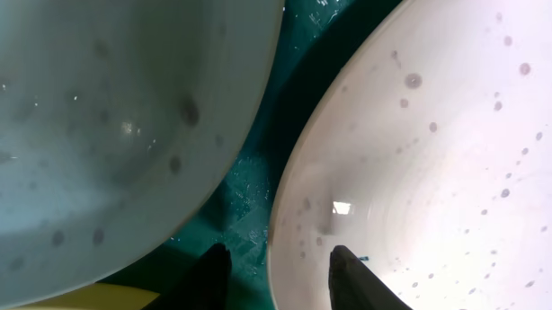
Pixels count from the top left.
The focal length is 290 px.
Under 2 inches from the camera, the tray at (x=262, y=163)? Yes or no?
no
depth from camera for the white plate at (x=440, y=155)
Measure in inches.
3.9 inches
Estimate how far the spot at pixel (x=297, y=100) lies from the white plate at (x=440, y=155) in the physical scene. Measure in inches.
2.1 inches
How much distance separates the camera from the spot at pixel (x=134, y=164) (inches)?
3.5 inches
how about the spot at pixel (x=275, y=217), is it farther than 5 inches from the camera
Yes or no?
no
